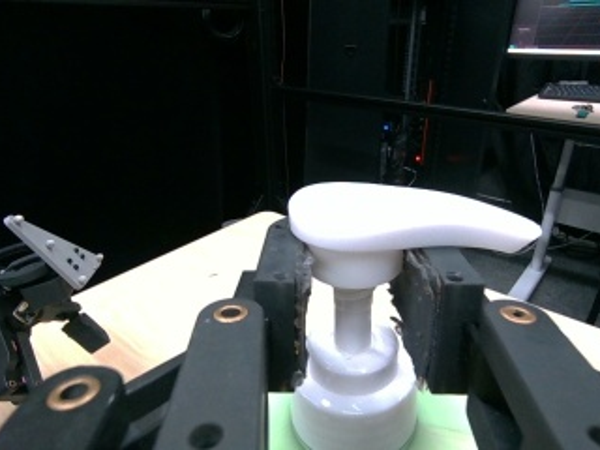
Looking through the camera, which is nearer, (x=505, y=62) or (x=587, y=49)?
(x=587, y=49)

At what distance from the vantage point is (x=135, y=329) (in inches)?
20.11

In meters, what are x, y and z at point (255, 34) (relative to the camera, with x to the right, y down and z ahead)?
(-0.157, -0.682, 1.461)

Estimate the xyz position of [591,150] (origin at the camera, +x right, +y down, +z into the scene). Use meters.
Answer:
(1.264, -0.322, 1.705)

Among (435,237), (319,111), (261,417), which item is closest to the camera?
(261,417)

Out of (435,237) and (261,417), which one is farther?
(435,237)

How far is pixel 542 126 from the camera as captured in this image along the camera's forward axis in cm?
99.4

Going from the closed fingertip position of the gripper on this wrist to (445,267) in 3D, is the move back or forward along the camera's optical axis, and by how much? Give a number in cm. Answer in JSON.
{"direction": "back", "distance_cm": 3.1}

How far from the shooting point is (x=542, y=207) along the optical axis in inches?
72.69

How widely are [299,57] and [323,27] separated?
0.565ft

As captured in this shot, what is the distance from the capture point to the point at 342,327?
0.094 metres

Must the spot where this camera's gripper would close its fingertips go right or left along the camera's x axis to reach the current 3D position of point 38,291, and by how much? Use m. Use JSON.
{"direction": "left", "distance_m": 0.219}

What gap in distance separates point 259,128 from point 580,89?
113.7cm

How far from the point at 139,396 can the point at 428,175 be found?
222.4 cm

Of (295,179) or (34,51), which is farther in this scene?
(295,179)

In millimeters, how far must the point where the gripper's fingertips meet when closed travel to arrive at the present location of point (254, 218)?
695

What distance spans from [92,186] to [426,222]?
1.384 metres

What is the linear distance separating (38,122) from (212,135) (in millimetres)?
634

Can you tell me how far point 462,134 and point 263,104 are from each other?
2.948ft

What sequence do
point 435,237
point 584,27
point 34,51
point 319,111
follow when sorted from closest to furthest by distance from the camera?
point 435,237, point 34,51, point 584,27, point 319,111

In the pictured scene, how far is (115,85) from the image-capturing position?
125.2 centimetres

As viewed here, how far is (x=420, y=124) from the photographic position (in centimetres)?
208.7

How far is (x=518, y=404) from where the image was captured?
56 mm

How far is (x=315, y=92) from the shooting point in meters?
1.434

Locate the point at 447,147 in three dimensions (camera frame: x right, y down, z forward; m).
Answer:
(0.721, -0.381, 1.966)

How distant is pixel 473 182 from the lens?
1642mm

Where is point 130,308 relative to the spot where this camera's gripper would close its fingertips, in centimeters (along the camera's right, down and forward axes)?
(-23.8, 10.4, 43.6)
